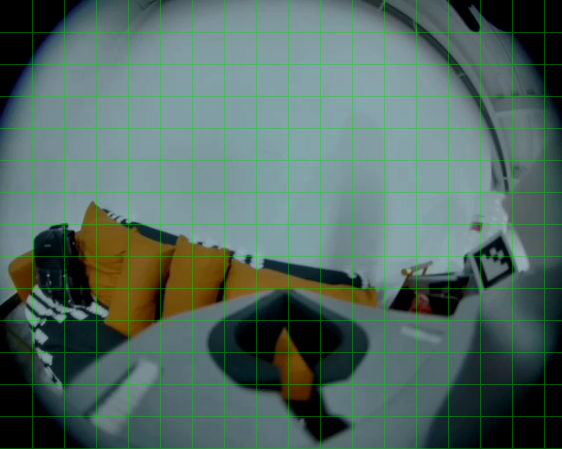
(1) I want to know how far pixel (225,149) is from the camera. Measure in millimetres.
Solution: 386
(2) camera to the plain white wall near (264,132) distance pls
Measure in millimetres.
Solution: 382
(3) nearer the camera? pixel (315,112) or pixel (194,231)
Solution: pixel (315,112)
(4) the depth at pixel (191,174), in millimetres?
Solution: 394
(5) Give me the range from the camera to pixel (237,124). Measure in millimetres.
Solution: 367
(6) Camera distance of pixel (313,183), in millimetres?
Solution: 432
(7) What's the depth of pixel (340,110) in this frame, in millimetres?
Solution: 372
